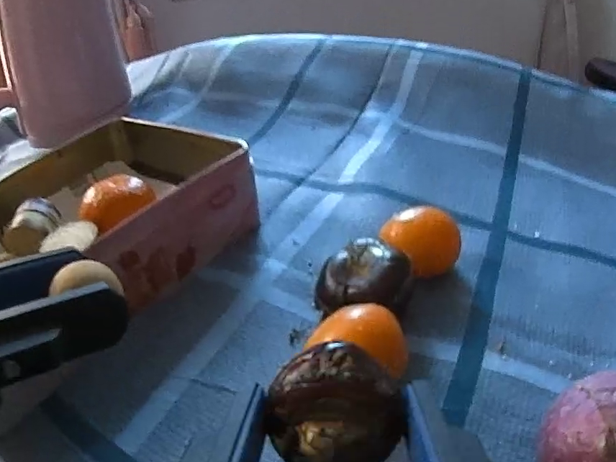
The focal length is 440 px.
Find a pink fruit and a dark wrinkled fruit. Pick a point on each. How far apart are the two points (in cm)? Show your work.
Pink fruit: pixel (609, 433), depth ≈ 9.8 cm
Dark wrinkled fruit: pixel (334, 404), depth ≈ 10.8 cm
Offset across the image ≈ 7.7 cm
Depth offset = 10.8 − 9.8 = 1.0 cm
Total distance = √(offset across the image² + depth offset²) = √(7.7² + 1.0²) = 7.8 cm
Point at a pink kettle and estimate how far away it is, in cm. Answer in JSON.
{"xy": [57, 37], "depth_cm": 33.1}
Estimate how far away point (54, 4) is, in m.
0.308
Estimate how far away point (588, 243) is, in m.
0.235
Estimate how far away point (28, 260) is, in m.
0.118
